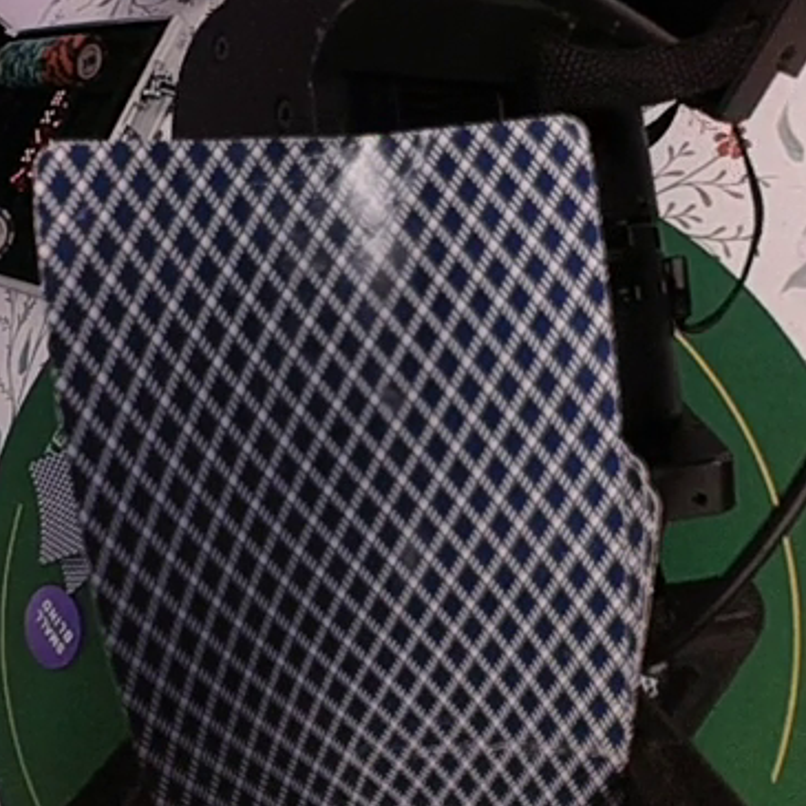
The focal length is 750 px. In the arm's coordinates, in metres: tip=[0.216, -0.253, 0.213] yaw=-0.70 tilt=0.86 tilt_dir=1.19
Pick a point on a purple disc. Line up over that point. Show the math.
Purple disc: at (51, 614)
Where the gripper would land: (405, 722)
Offset right in the image ≈ -0.285 m
Offset up in the image ≈ 0.003 m
Image right, in the arm's axes = (cos(yaw), sin(yaw)) = (cos(-0.70), sin(-0.70)) = (0.765, -0.644)
Image up, in the arm's axes = (-sin(yaw), cos(yaw)) = (0.644, 0.765)
Move = offset right × image right + offset up × image up = -0.285 × (0.765, -0.644) + 0.003 × (0.644, 0.765) = (-0.216, 0.186) m
Target = tip + move = (0.216, -0.253) + (-0.216, 0.186) = (0.000, -0.067) m
Distance to move = √((-0.216)² + 0.186²) = 0.285 m
Already lined up (within 0.02 m)? 0.285 ≥ 0.02, so no
